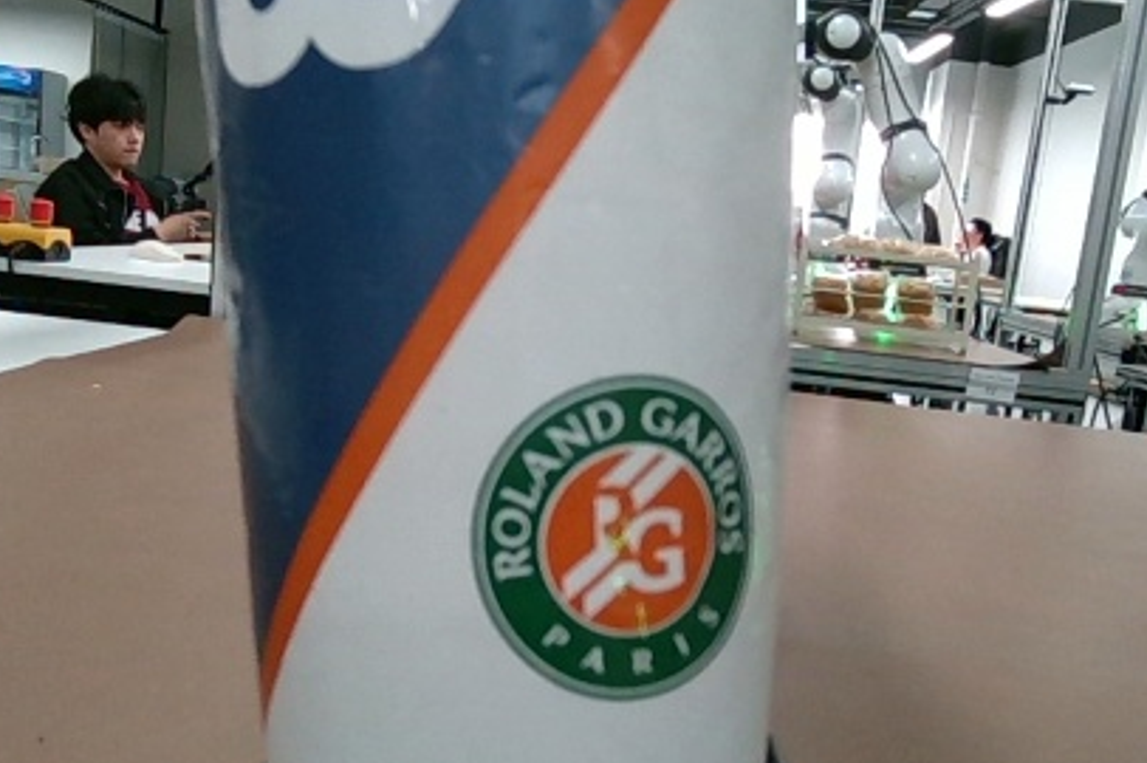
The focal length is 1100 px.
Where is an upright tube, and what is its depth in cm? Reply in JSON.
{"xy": [507, 371], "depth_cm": 10.2}
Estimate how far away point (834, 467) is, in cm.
82.9
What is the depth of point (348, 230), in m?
0.10
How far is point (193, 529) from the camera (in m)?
0.51
